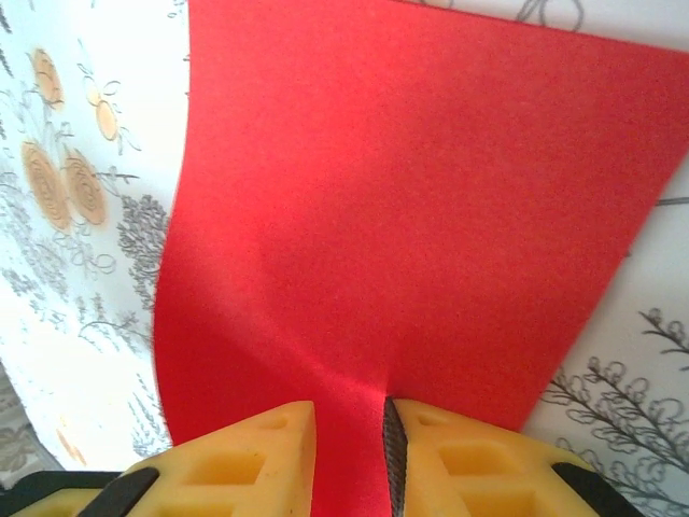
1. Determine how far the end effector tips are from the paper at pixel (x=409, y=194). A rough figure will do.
5 cm
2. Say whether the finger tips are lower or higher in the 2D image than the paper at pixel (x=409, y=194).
lower
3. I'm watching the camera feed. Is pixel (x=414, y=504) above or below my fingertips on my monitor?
below
